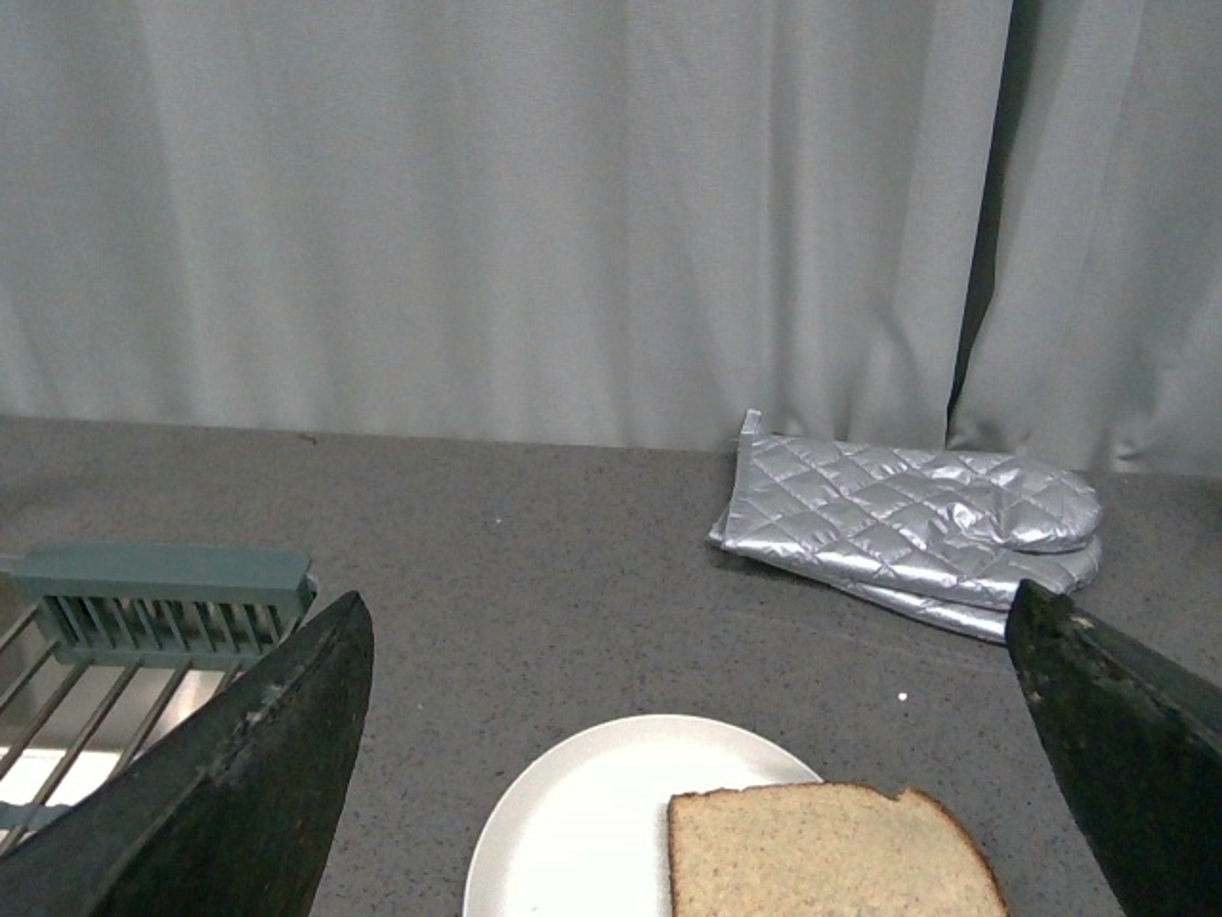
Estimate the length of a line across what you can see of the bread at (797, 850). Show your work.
Actual size ≈ 13.4 cm
Edge pixels: (669, 850), (976, 850)
Size in the image = 976 - 669 = 307 px
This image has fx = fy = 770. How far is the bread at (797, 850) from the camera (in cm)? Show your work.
Depth = focal length * actual size / size in the image = 770 * 13.4 / 307 = 33.6 cm
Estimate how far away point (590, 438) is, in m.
0.659
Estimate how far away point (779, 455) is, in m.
0.585
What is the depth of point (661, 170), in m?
0.538
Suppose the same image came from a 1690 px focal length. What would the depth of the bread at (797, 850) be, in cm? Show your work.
Depth = focal length * actual size / size in the image = 1690 * 13.4 / 307 = 73.8 cm
